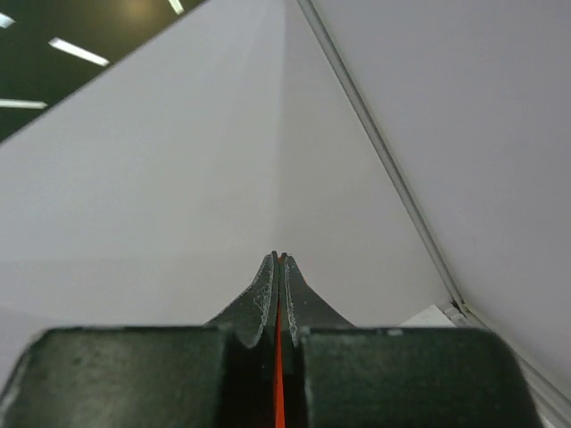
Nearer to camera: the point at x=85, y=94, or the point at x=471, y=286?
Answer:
the point at x=85, y=94
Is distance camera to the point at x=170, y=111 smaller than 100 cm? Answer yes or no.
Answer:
yes
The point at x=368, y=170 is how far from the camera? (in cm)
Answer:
83.8 cm
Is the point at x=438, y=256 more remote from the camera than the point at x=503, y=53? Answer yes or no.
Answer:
yes
